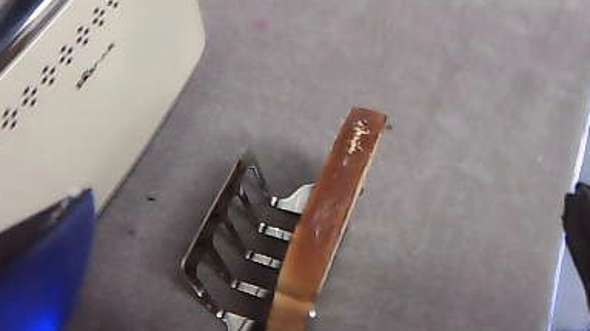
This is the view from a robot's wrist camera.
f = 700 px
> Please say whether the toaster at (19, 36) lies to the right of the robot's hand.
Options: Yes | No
No
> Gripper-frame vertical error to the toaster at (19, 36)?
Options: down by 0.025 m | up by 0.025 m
down by 0.025 m
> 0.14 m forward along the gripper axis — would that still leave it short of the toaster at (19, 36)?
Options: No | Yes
Yes
